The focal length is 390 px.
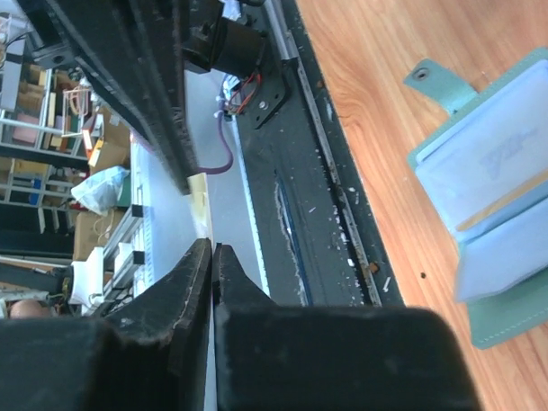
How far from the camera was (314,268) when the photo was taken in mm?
378

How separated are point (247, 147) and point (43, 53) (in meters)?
0.34

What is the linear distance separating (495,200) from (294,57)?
0.947ft

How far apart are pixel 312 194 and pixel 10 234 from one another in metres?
4.76

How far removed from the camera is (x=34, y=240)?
164.40 inches

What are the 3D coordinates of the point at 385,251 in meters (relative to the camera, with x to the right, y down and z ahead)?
(0.088, 0.037, 0.321)

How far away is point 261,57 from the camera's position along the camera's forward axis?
1.585 feet

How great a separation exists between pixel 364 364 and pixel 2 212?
5.14 metres

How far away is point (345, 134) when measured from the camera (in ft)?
1.21

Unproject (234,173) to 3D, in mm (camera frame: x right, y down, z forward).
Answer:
(-55, -44, 523)

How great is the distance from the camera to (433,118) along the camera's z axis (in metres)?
0.30

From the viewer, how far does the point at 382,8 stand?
35.2 centimetres

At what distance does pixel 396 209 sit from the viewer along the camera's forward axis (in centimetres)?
31.4

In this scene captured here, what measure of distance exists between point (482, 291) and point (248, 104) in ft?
1.22

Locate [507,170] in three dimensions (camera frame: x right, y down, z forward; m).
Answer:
(0.135, -0.021, 0.240)

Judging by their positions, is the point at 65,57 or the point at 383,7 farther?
the point at 383,7

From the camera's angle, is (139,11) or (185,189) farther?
(185,189)

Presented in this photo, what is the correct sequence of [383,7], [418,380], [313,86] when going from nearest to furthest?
1. [418,380]
2. [383,7]
3. [313,86]

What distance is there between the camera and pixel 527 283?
193 millimetres

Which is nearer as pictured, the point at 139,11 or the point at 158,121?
the point at 139,11

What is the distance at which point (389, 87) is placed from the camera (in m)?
0.34

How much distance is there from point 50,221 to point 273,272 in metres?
4.80

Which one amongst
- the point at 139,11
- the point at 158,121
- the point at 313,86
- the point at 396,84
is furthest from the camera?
the point at 313,86
